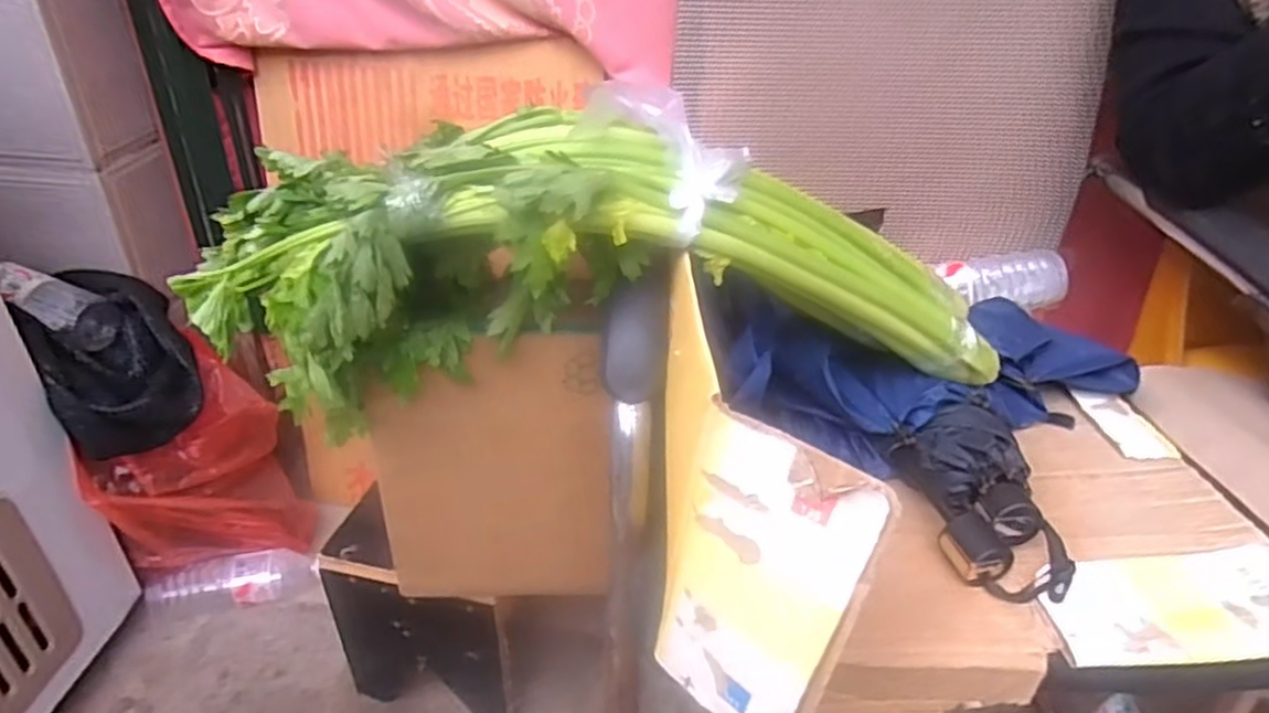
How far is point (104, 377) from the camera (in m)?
0.832
